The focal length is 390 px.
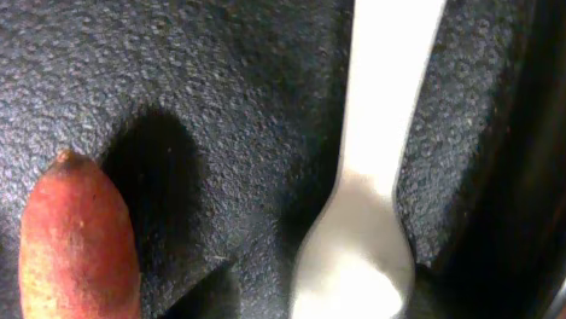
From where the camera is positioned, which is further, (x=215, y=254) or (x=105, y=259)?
(x=215, y=254)

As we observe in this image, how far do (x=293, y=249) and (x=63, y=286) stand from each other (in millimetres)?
49

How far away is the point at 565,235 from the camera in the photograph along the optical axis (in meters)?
0.082

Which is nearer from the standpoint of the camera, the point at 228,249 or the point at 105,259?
the point at 105,259

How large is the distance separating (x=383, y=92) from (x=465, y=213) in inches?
1.56

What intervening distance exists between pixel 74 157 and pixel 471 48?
0.274ft

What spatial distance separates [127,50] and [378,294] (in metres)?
0.077

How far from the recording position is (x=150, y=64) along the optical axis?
0.277 ft

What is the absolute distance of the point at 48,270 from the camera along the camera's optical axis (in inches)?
2.94

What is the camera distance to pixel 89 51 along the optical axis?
0.276 ft

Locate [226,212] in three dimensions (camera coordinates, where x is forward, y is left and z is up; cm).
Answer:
(9.6, 1.3, -1.2)

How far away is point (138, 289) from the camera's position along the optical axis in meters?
0.086

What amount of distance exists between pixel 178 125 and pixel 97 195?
22 millimetres

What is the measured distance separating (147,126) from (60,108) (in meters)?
0.019

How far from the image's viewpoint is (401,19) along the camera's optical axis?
0.074 metres

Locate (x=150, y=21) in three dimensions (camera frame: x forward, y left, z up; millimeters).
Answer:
(81, 27, 28)

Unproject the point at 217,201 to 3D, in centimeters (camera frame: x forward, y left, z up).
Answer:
(9.5, 1.5, -1.0)

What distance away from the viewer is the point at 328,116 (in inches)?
3.42

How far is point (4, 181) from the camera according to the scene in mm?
95

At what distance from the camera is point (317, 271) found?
91mm
